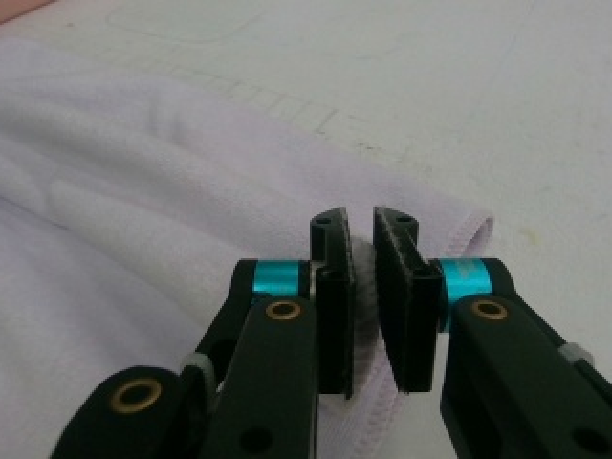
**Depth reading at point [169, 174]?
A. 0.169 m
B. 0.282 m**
A. 0.169 m

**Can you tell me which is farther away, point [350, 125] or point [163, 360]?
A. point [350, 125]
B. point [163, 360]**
A. point [350, 125]

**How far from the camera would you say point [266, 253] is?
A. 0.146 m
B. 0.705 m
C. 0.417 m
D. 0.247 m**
A. 0.146 m

